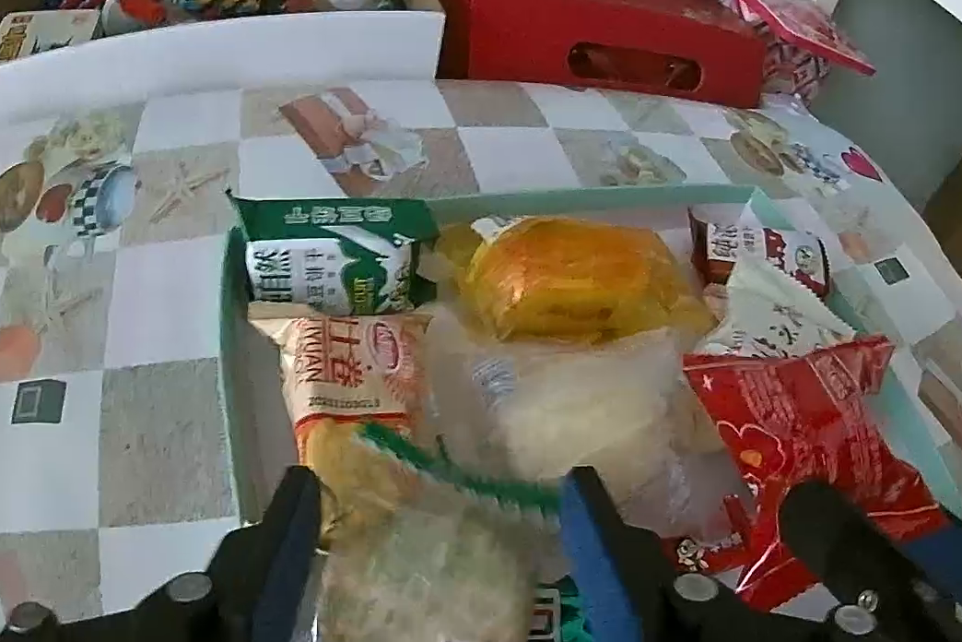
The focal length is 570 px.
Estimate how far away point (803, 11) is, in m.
0.505
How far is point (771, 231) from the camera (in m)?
0.258
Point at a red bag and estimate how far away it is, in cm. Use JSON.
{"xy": [790, 419], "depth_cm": 12.8}
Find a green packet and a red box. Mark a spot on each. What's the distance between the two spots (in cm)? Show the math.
Green packet: pixel (345, 256), depth ≈ 20.6 cm
Red box: pixel (539, 11), depth ≈ 40.4 cm
Difference in the image plane ≈ 26.4 cm
Depth difference = 40.4 − 20.6 = 19.8 cm
Total distance = √(difference in the image plane² + depth difference²) = √(26.4² + 19.8²) = 33.0 cm
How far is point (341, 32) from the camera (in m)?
0.335
